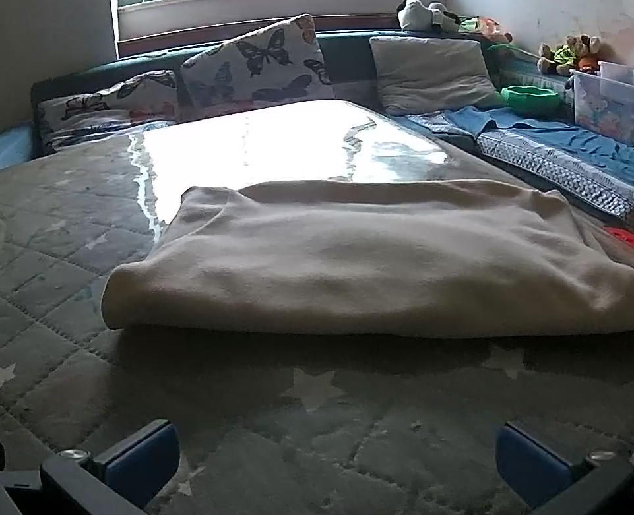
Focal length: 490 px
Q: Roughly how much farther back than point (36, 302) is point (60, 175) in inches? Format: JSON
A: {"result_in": 9.8}
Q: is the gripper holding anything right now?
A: no, its jaws are open with nothing between them.
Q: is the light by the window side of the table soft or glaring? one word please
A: glaring
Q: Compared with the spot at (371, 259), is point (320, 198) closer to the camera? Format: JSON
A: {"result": false}
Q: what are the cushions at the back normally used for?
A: they're for leaning or resting on to be more comfortable.
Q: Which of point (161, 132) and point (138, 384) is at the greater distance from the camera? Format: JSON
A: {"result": "point (161, 132)"}
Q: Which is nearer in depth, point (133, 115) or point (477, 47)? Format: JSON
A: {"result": "point (133, 115)"}
